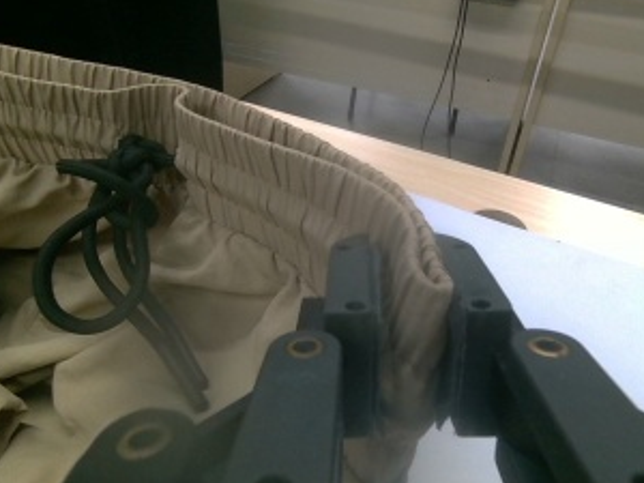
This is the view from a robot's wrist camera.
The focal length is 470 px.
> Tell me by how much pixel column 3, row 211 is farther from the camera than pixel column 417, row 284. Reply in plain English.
The depth gap between pixel column 417, row 284 and the farther pixel column 3, row 211 is 135 mm.
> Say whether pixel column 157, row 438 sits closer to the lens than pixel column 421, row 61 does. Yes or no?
Yes.
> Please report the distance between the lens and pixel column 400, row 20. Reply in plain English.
From the viewpoint of this photo, pixel column 400, row 20 is 1350 mm away.
